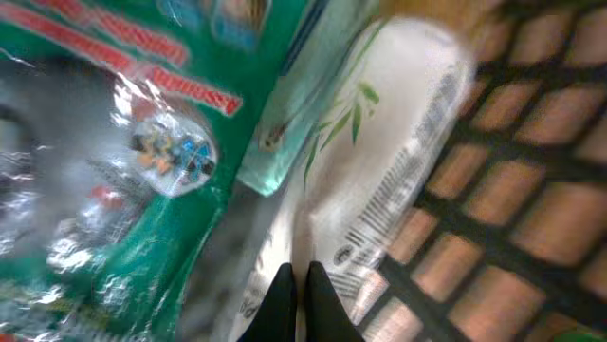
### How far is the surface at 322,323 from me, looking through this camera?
Somewhere near 6.3 centimeters.

